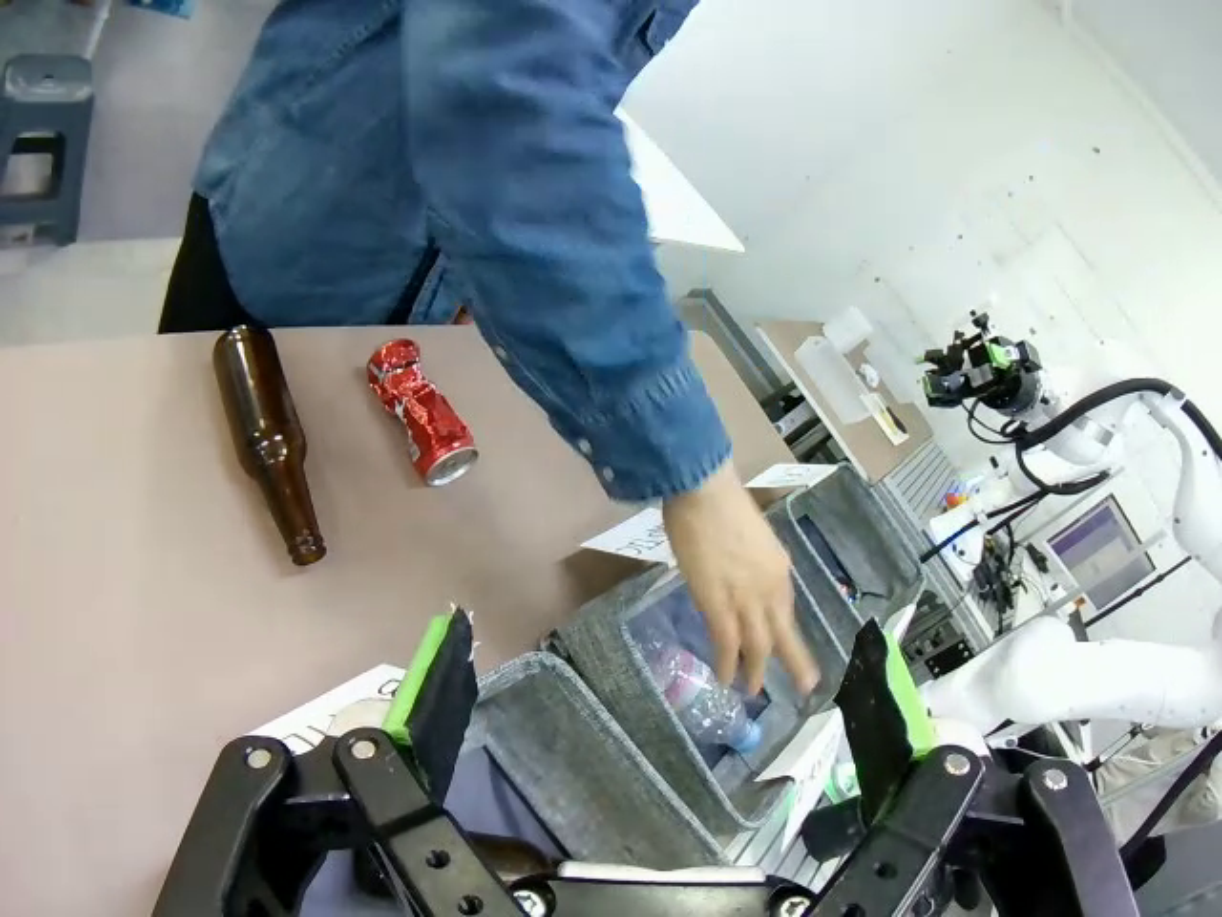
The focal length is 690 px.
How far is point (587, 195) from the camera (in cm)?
37.5
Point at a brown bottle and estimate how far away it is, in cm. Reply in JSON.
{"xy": [268, 449], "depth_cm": 45.5}
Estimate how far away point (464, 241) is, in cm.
38.3
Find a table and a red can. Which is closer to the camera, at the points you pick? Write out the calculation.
Table: pixel (132, 574), depth ~ 37.3 cm
Red can: pixel (422, 407), depth ~ 58.7 cm
Depths: 37.3 < 58.7
Answer: table
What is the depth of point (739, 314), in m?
3.912
